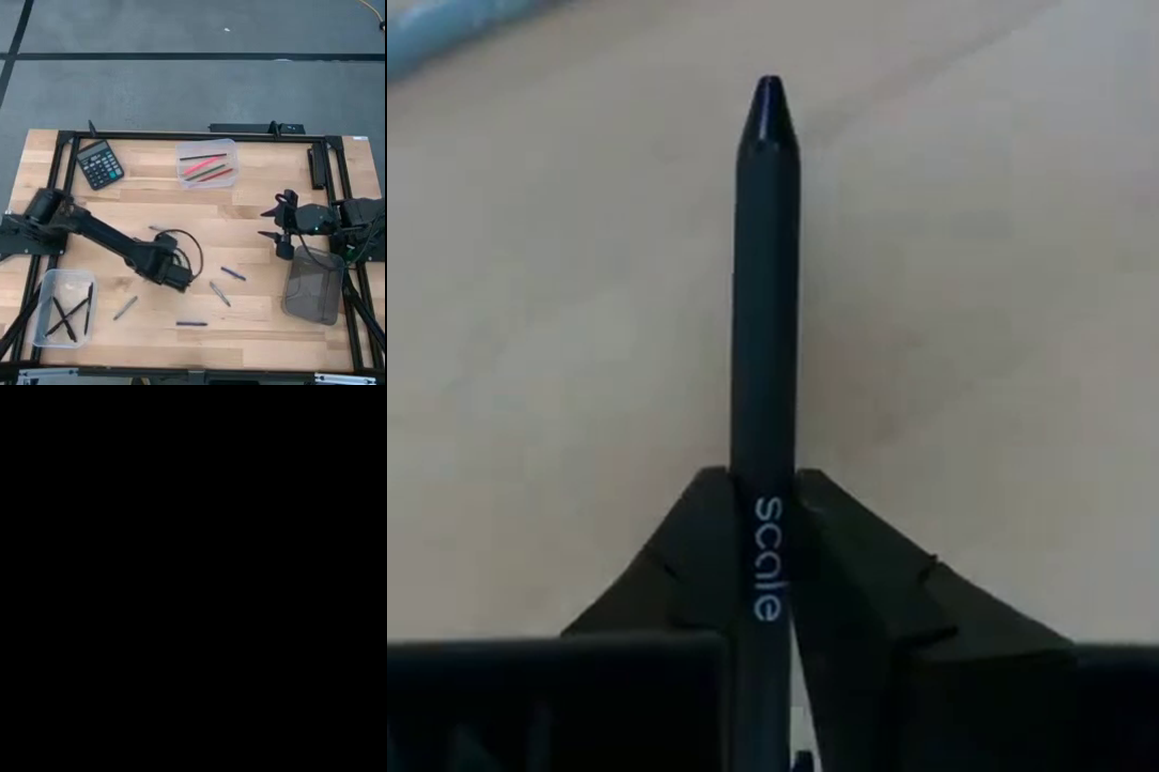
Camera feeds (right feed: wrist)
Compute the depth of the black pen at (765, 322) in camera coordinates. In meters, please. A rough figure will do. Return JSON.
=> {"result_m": 0.10}
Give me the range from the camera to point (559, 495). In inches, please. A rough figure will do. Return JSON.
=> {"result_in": 5}
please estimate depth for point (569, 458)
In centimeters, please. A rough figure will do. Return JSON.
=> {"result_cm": 14}
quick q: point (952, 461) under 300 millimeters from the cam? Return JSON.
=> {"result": true}
